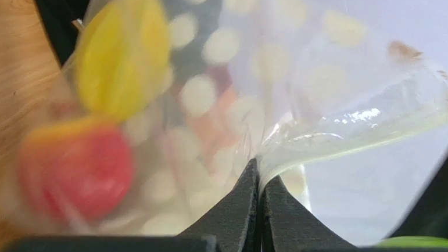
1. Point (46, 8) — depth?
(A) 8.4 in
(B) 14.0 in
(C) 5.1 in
B
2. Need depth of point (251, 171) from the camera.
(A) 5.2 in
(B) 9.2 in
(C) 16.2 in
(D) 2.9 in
A
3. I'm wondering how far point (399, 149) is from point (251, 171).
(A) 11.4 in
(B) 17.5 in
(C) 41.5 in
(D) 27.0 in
D
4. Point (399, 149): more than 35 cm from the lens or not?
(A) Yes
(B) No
A
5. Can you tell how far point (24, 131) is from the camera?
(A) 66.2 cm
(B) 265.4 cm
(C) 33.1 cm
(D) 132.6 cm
C
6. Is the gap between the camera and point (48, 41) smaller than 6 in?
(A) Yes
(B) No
B
